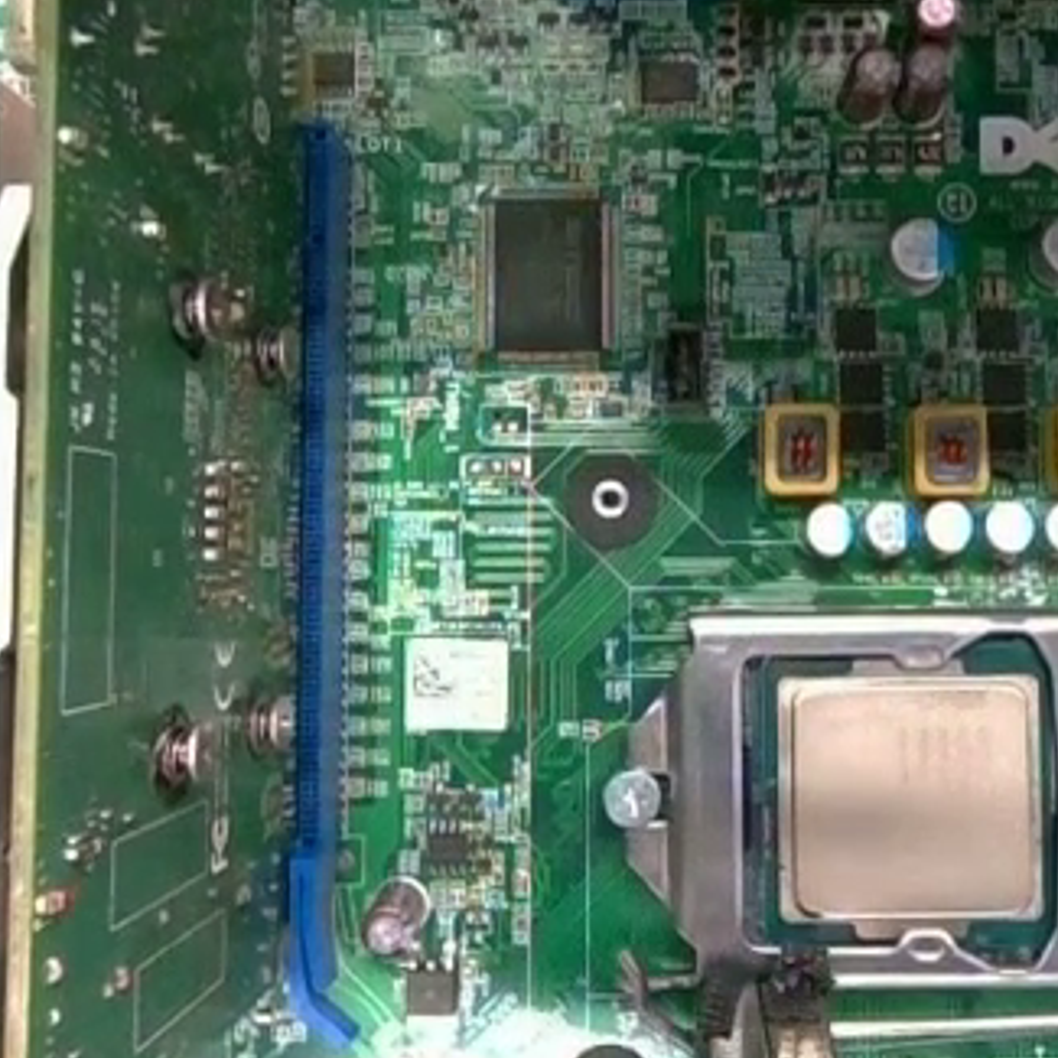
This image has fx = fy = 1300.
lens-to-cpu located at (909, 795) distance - 159 millimetres.
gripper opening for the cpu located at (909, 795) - 32 millimetres.
